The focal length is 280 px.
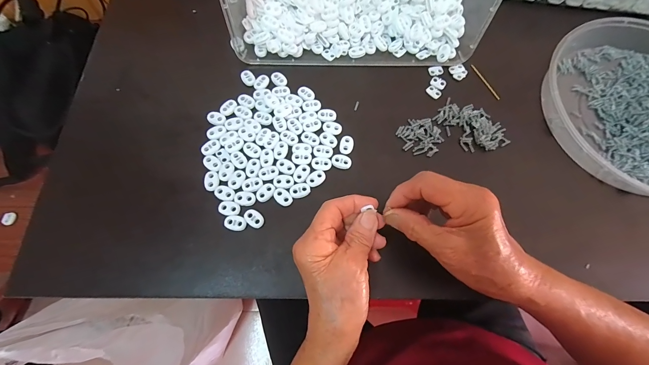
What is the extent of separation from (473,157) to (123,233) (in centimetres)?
39.3

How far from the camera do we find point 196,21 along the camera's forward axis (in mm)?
383

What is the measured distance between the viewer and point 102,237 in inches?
11.05

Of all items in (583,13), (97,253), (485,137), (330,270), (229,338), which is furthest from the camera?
(229,338)

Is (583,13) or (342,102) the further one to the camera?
(583,13)

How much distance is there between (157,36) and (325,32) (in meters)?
0.227

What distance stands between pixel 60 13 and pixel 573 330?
0.954 m

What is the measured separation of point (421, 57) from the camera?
1.189ft

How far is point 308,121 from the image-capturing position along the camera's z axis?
332 millimetres

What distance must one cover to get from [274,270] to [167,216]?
126 millimetres

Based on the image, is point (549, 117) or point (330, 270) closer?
point (330, 270)

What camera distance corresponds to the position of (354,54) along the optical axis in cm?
36.0

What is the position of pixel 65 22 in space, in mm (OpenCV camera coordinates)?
(-541, -334, 580)

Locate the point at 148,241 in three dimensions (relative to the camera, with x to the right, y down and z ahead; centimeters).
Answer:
(-17.8, 6.0, 28.1)

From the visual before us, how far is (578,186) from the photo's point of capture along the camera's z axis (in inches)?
12.67

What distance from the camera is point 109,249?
276 millimetres

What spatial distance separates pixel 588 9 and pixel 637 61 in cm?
10.3

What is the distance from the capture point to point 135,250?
0.908ft

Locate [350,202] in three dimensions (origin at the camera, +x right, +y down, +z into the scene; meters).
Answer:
(0.023, 0.017, 0.241)

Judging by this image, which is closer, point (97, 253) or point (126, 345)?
point (97, 253)

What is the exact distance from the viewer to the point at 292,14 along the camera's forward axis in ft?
1.160

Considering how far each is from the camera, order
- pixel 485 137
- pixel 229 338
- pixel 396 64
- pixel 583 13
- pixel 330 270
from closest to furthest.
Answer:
pixel 330 270 → pixel 485 137 → pixel 396 64 → pixel 583 13 → pixel 229 338
